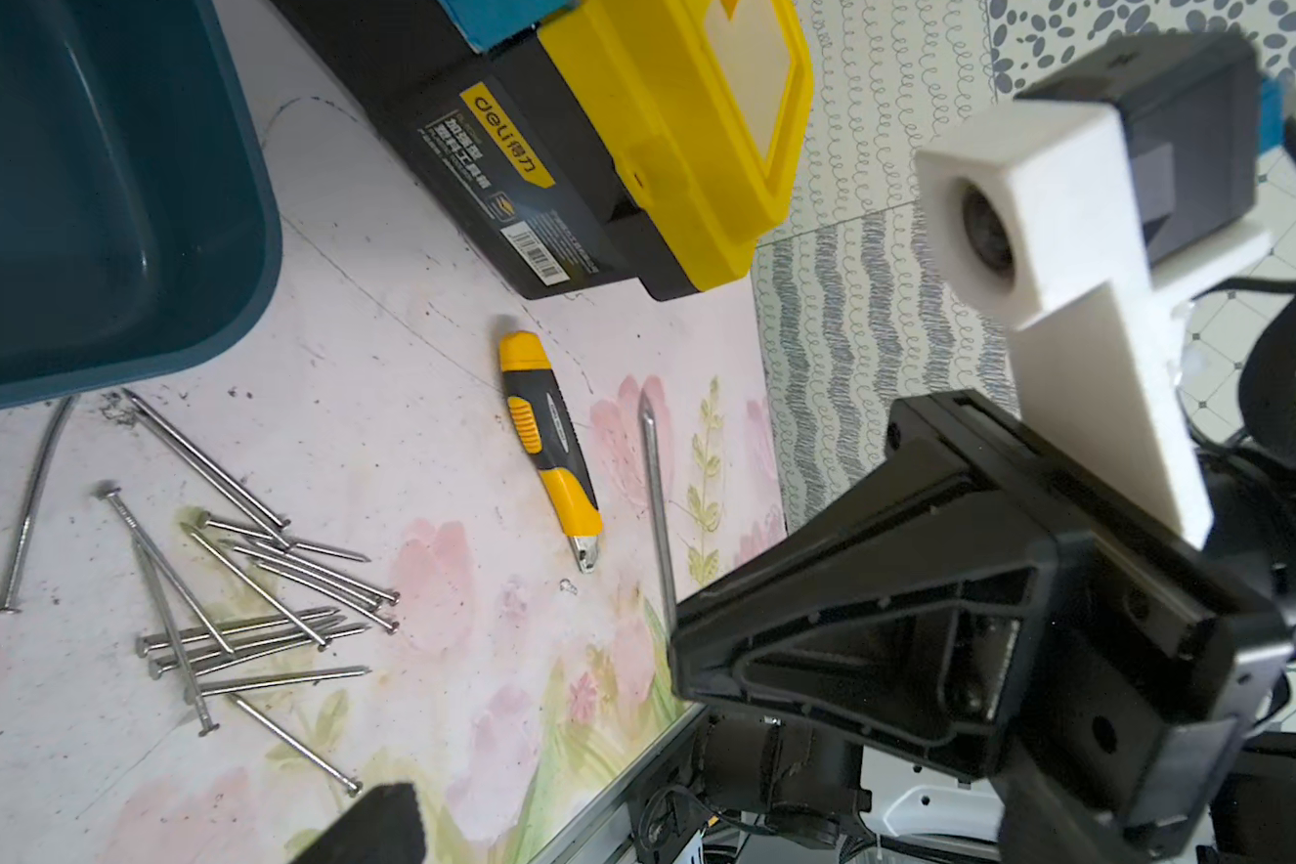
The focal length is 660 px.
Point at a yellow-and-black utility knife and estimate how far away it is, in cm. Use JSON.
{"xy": [538, 410], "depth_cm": 39.8}
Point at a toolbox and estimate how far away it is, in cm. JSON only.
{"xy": [602, 126], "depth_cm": 28.5}
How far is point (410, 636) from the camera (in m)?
0.336
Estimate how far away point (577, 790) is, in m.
0.427
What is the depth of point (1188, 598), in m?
0.125
